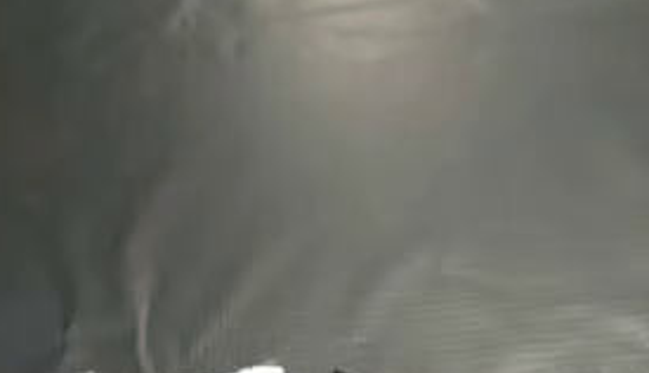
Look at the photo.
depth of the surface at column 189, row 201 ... 310 mm
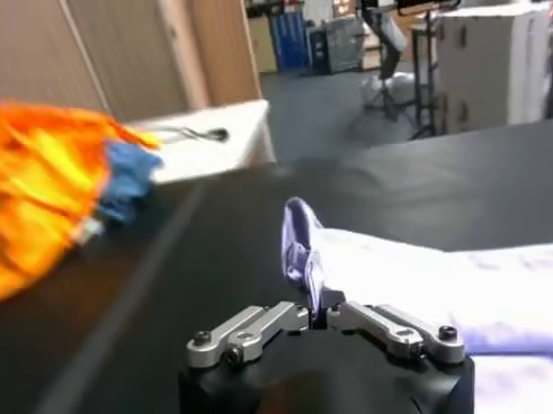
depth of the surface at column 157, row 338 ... 237 mm
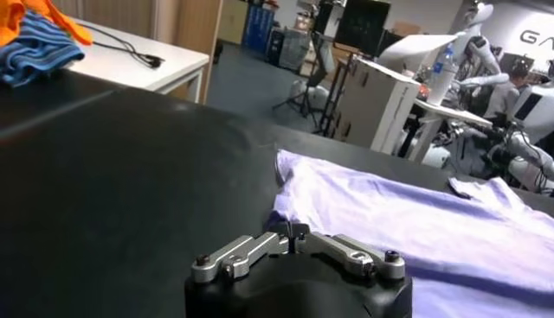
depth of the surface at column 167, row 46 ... 1029 mm
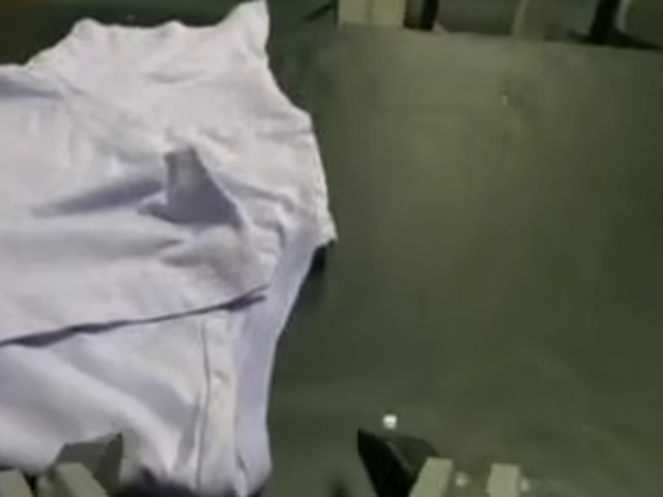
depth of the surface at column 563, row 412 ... 278 mm
